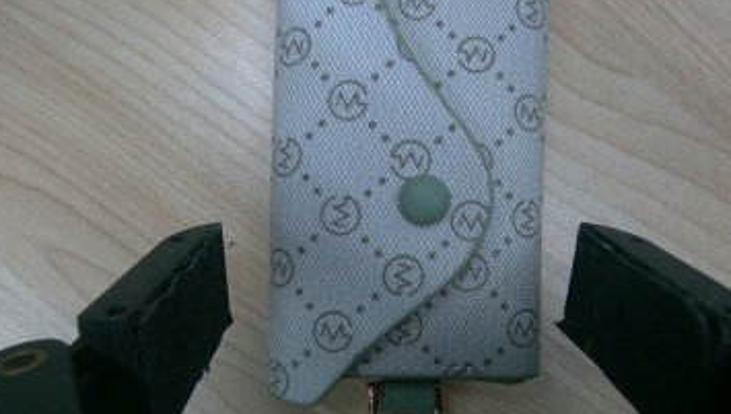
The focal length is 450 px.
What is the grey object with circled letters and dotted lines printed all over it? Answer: It looks like a pouch or small case with a curved flap.
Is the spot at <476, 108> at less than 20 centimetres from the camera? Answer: Yes
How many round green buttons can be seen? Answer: There is one round green button.
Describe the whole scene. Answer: A grey patterned pouch with a curved flap and a green button lies on a light wood-grain surface. A green strap with a metal fitting shows at its bottom edge. Two black gripper fingers reach in from the left and right sides.
